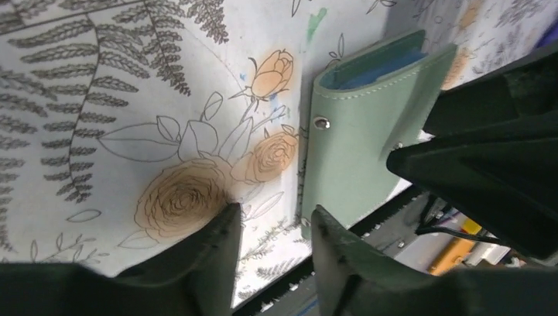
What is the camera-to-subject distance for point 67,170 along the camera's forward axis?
91 millimetres

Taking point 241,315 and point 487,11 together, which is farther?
point 241,315

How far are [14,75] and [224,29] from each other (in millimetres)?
53

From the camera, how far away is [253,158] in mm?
139

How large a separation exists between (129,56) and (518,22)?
0.274 metres

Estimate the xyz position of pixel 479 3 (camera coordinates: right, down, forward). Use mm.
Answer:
(112, -87, 188)

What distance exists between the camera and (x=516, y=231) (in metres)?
0.147

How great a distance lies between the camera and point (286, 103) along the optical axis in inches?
5.24

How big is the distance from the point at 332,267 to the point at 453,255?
29.57 inches

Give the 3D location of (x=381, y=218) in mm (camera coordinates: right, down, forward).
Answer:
(95, 56, 307)

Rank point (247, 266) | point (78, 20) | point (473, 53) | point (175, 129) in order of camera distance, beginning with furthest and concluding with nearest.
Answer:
point (473, 53)
point (247, 266)
point (175, 129)
point (78, 20)

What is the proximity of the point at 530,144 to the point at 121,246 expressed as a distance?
15.8cm

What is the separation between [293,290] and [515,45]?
0.869ft

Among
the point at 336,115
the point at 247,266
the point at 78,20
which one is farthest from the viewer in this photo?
the point at 247,266

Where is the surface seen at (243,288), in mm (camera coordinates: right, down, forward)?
(-22, 81, 203)

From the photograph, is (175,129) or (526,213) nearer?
(175,129)

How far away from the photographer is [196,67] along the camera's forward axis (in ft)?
0.326

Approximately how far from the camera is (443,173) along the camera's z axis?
0.154 metres

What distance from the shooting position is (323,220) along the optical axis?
118 millimetres

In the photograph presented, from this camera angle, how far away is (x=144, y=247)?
0.127 meters

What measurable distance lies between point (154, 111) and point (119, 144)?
0.014 m

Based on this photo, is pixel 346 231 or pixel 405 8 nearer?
pixel 346 231

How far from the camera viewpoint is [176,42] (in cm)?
9.1
